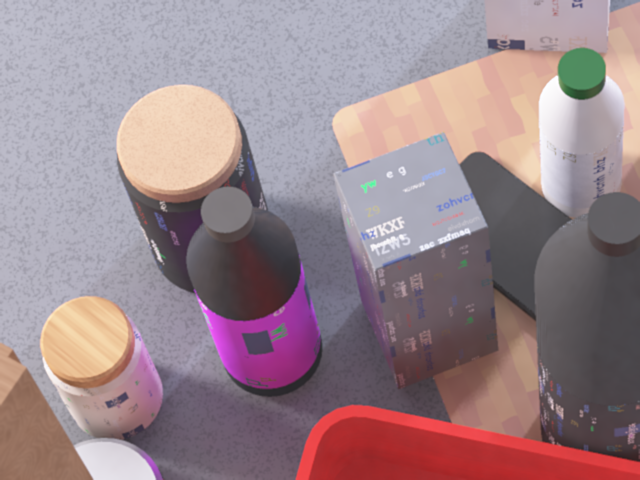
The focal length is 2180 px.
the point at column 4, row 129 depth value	1.56 m
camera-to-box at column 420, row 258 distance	1.28 m
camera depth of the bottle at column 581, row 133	1.38 m
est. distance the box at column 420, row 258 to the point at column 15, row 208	0.37 m
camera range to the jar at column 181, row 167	1.35 m
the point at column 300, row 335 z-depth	1.39 m
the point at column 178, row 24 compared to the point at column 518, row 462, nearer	The point at column 518, row 462
